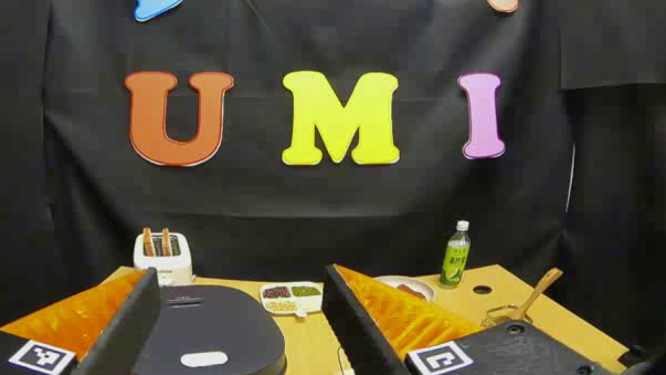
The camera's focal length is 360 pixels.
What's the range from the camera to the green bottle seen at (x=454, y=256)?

84.4 cm.

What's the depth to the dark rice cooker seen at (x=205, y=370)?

34.8 cm.

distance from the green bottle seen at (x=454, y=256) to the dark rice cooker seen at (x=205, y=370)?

66.5 cm.

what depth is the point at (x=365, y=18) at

90.4 cm.

